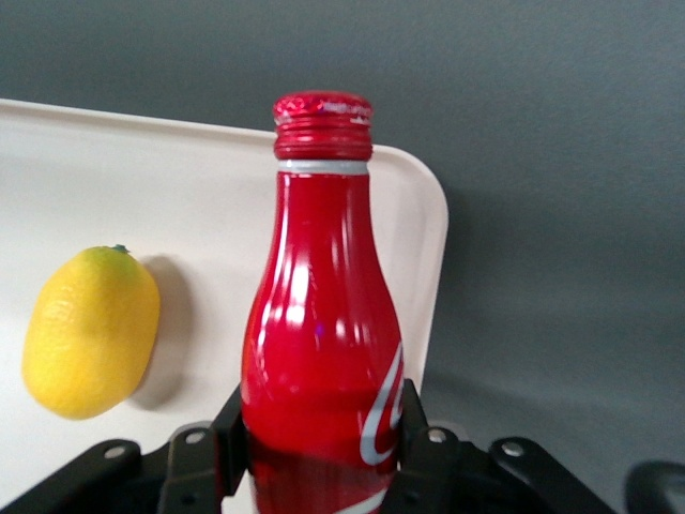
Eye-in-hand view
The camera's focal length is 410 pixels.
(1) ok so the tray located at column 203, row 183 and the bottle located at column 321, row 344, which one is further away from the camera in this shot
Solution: That would be the tray.
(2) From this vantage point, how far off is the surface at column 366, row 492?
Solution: Depth: 4.9 in.
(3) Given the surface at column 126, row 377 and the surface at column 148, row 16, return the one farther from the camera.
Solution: I think the surface at column 148, row 16.
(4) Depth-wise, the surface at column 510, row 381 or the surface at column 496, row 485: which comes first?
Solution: The surface at column 496, row 485 is closer.
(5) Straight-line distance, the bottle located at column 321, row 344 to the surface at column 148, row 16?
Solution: I get 8.7 in.
